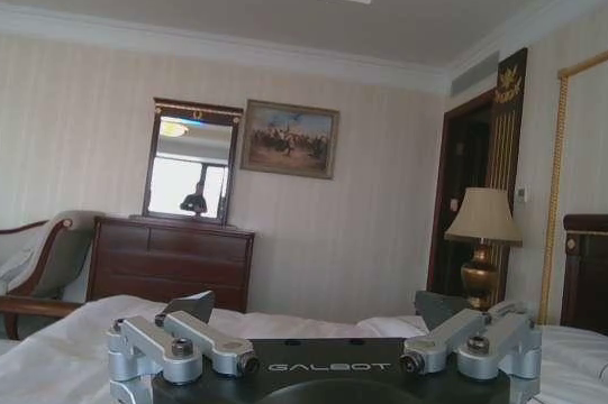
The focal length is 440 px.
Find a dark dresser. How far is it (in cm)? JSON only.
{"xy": [171, 262], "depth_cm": 318.9}
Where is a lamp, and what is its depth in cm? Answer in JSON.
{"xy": [480, 242], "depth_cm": 257.9}
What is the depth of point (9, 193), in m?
3.508
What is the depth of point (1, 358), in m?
0.994
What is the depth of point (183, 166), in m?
3.639
